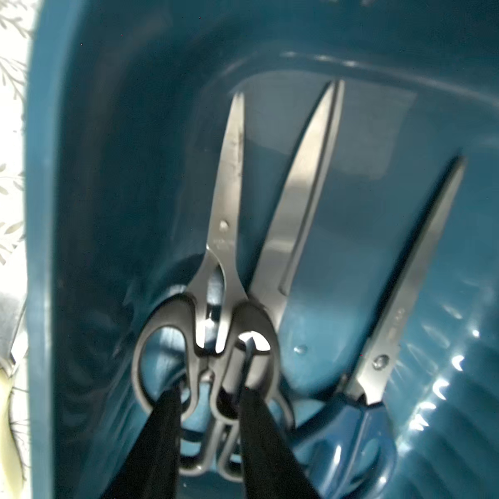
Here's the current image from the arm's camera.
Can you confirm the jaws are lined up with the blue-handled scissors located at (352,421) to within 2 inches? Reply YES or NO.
NO.
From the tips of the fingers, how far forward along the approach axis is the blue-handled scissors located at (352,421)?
About 1 inch.
